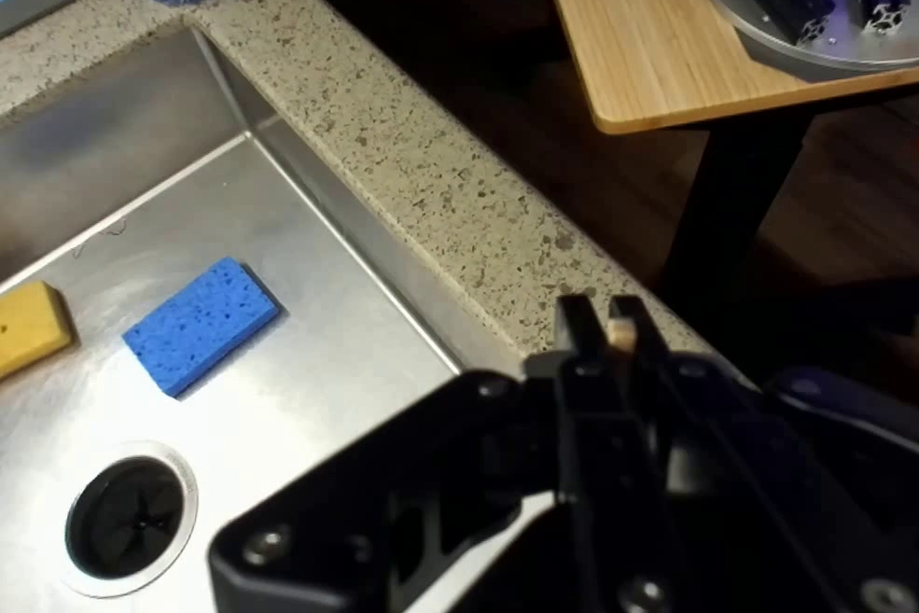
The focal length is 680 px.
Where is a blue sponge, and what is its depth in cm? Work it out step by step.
Pixel: (193, 329)
Opposite edges: (145, 368), (254, 281)
Size in pixels = √((254 - 145)² + (368 - 281)²) = 139 px
Actual size ≈ 11.0 cm
Depth = focal length · actual size / size in pixels = 680 · 11.0 / 139 = 53.8 cm
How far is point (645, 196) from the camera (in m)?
1.434
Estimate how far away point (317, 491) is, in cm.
9.5
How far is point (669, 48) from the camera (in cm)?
56.2
